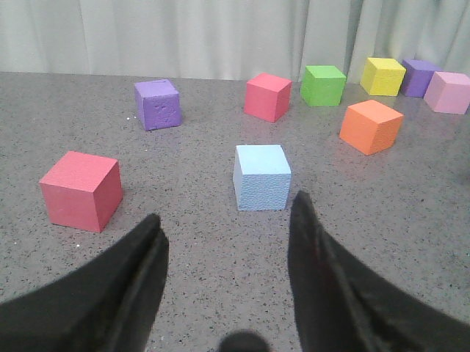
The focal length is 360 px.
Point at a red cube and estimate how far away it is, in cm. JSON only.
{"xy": [82, 190], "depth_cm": 36.7}
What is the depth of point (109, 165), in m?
0.402
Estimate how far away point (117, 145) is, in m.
0.539
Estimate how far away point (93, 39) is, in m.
0.701
